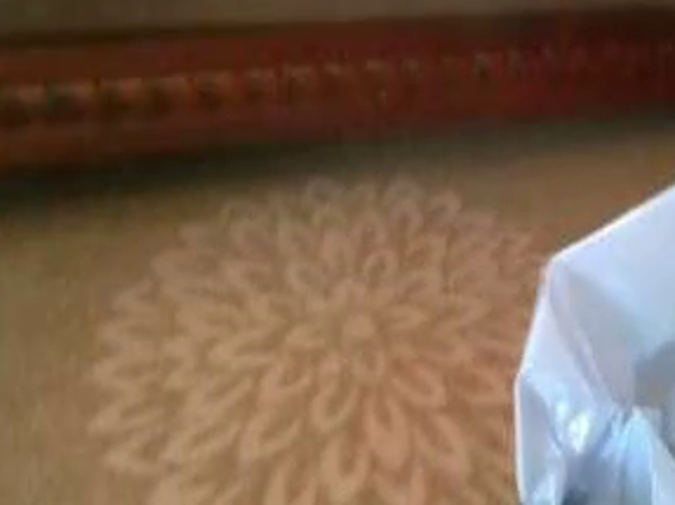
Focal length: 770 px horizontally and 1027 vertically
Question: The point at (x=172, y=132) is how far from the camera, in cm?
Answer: ~78.2 centimetres.

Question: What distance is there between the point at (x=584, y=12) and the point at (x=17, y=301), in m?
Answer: ~0.603 metres.

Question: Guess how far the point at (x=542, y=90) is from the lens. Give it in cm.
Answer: ~83.1 centimetres.

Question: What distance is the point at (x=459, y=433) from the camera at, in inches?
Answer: ~24.5 inches.

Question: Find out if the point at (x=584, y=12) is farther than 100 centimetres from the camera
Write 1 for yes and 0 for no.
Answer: 0

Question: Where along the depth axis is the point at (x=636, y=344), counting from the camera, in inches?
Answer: ~7.8 inches.

